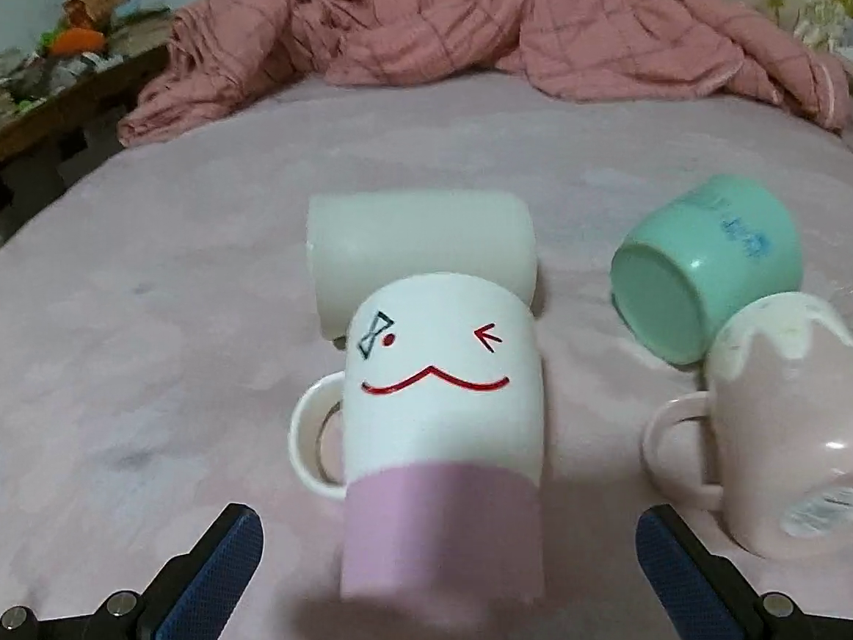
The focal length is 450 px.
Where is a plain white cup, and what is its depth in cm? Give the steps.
Position in the image: (366, 239)
Opposite edges: (311, 270), (533, 231)
Apparent size = √((533 − 311)² + (270 − 231)²) = 225 px
Actual size ≈ 10.8 cm
Distance = focal length × actual size / apparent size = 450 × 10.8 / 225 = 21.6 cm
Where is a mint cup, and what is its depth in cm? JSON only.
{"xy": [721, 246], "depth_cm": 17.7}
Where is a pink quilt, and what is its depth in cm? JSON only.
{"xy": [586, 34], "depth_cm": 60.0}
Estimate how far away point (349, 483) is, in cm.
13.4
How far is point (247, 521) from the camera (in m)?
0.100
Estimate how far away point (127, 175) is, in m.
0.537
